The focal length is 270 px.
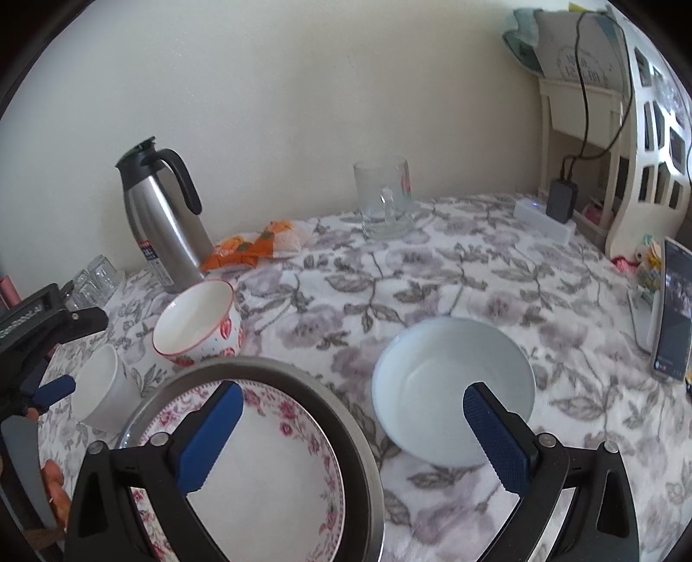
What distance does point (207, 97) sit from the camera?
34.0 cm

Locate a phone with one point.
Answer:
(672, 311)

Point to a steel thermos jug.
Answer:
(160, 216)

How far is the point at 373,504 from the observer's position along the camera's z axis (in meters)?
0.11

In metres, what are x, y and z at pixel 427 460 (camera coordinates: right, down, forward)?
(0.044, 0.088, 0.128)

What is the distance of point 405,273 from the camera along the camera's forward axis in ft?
1.08

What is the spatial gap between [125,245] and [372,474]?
0.78 metres

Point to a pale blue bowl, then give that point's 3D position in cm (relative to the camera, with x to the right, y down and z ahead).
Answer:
(450,389), at (7.6, 6.5, 18.7)

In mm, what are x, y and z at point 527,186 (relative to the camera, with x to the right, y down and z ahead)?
(427, -287, 494)

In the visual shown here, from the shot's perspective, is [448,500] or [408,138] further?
[408,138]

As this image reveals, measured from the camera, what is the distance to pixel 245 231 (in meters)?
0.54

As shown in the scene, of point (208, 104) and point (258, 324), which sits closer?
point (258, 324)

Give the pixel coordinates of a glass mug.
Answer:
(385, 199)

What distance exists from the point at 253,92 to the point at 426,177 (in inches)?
15.34

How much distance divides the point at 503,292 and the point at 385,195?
201mm

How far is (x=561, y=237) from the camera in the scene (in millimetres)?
322

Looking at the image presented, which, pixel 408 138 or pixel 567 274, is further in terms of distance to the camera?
pixel 408 138

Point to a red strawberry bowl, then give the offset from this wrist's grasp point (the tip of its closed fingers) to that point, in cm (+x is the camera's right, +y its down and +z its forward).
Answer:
(199, 324), offset (-20.5, -1.0, 18.6)

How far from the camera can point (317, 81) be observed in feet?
1.17

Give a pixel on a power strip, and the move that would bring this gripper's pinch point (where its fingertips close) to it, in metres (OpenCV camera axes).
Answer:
(545, 220), offset (0.321, -0.177, 0.209)

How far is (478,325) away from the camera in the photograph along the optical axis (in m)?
0.19

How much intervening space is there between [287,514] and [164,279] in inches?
16.98

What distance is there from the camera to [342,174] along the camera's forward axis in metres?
0.48
